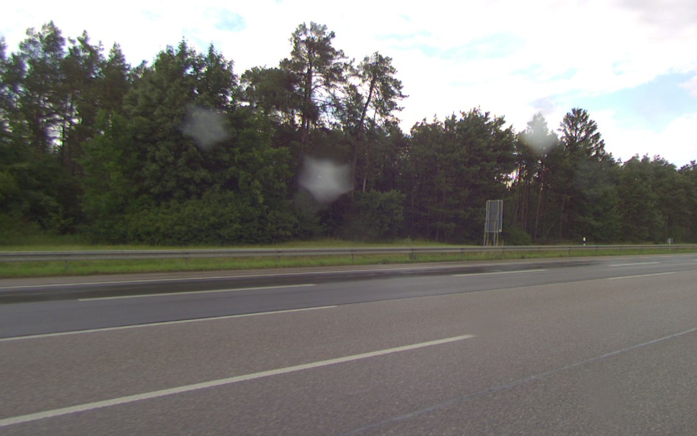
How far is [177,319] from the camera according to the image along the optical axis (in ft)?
28.6

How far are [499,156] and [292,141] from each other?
2426 centimetres

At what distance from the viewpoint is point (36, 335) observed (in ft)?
24.5

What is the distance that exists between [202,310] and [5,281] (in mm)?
8986

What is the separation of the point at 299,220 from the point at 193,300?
27.0 m

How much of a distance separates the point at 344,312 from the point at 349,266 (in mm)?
11952

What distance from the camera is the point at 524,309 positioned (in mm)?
9810

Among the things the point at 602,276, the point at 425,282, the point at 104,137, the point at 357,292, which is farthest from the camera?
the point at 104,137

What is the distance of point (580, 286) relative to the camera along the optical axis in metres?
14.5

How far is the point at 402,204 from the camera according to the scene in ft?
155

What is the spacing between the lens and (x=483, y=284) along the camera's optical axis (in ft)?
47.8

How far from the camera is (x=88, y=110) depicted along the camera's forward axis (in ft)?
115

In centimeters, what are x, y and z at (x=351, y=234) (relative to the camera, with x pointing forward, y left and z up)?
(4195, -29, -130)

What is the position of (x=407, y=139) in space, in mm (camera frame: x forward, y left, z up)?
(58061, -6747, 8507)

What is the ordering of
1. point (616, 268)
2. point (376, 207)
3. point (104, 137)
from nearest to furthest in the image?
1. point (616, 268)
2. point (104, 137)
3. point (376, 207)

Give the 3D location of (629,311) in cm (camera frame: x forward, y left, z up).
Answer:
(953, -543, -174)

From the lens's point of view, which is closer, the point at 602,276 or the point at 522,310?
the point at 522,310

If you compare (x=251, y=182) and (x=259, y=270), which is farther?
(x=251, y=182)

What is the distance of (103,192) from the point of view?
31.5 metres

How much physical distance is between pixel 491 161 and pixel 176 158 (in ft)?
87.9

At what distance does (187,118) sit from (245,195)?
219 inches

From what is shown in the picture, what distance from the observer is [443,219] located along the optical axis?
1716 inches

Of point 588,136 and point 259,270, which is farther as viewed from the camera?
point 588,136
